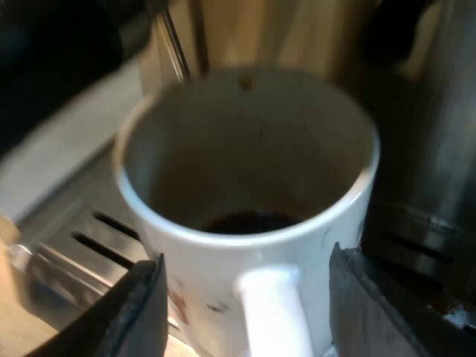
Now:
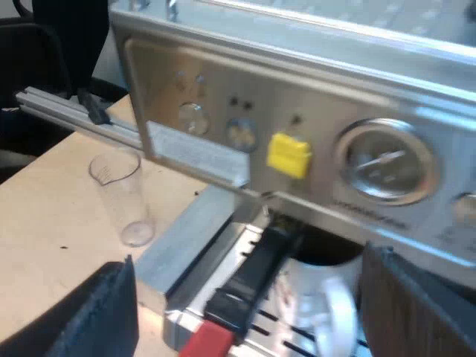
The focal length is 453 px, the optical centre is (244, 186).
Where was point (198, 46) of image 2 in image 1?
out of view
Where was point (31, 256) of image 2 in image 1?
out of view
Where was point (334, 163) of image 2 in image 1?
out of view
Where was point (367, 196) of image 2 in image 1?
out of view
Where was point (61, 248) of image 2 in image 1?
out of view
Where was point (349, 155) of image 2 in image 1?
out of view
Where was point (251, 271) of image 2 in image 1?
out of view
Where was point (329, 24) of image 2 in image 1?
out of view
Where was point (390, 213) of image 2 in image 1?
out of view
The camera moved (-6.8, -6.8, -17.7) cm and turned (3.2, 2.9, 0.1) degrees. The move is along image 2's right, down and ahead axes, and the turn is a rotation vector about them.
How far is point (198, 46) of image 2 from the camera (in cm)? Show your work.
Same point in image 1: out of view, so can't triangulate
Depth ≈ 22.2 cm
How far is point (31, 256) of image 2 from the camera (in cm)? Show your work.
Same point in image 1: out of view, so can't triangulate
Depth ≈ 53.2 cm
